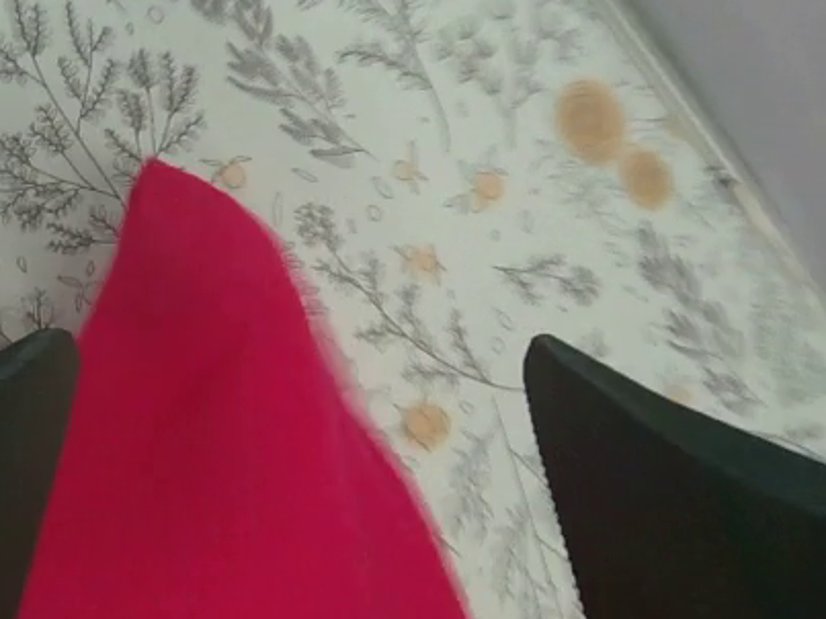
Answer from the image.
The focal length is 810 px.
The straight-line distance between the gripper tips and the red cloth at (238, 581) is 170 mm.
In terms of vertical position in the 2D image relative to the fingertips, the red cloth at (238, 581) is further down.
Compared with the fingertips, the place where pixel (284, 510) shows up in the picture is lower.
